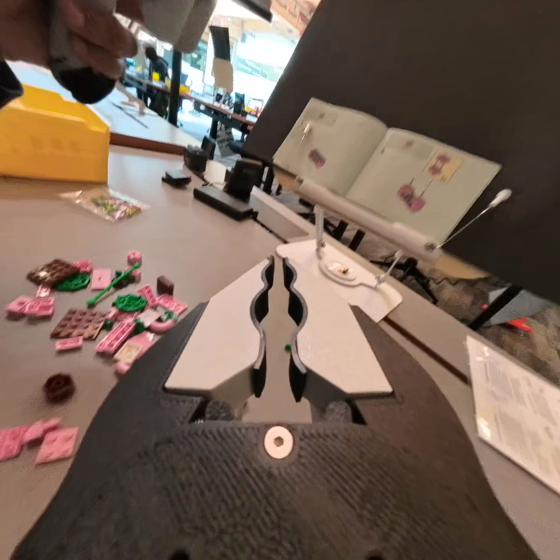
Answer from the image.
estimated 3D distance, the spot at (352,60) to the spot at (146,209) (centimeters) = 39.7
depth reading for the spot at (506,14) (centimeters) = 25.6
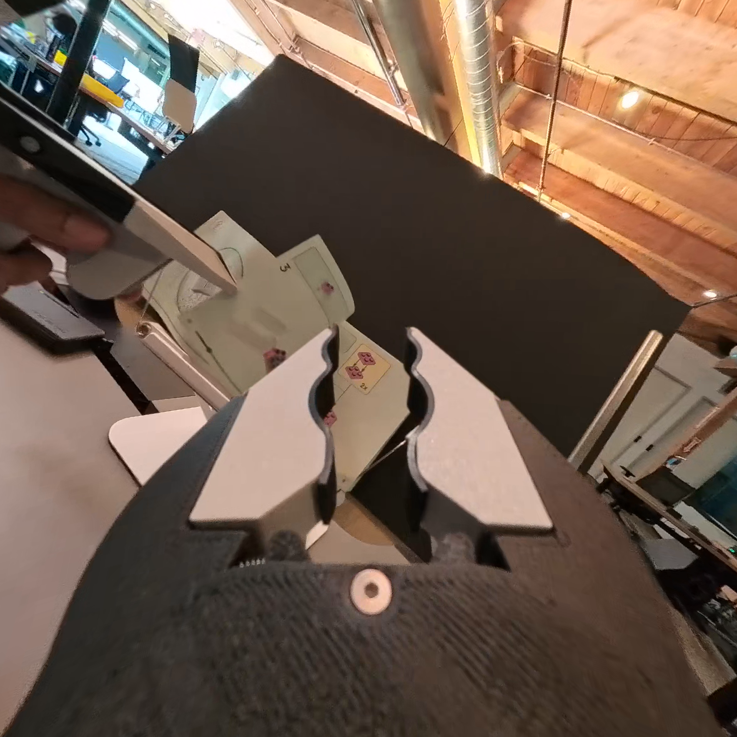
estimated 3D distance, the spot at (119,338) to the spot at (59,325) (centimeters) = 7.9
depth reading for the spot at (675,552) (centimeters) = 366.5
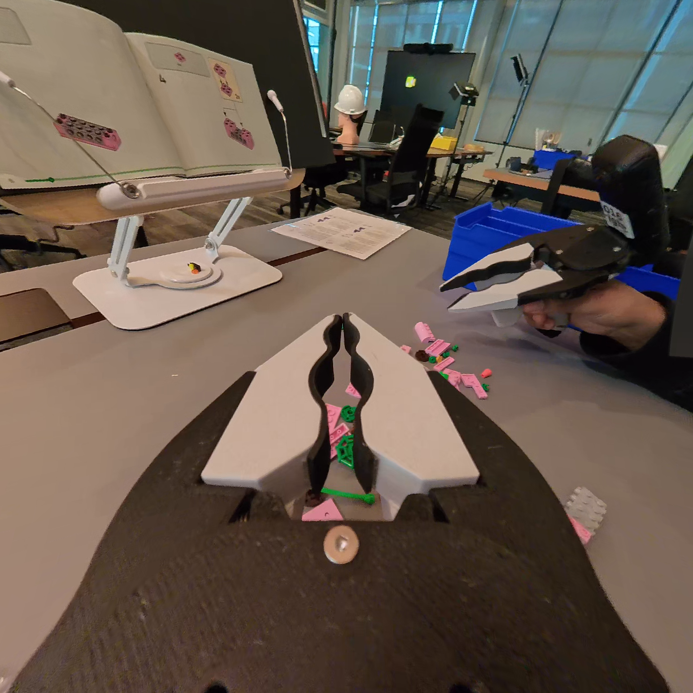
estimated 3D distance, the spot at (0,661) to the spot at (508,643) (centimeters) = 22.0
depth reading for the spot at (508,643) (centimeters) = 4.0
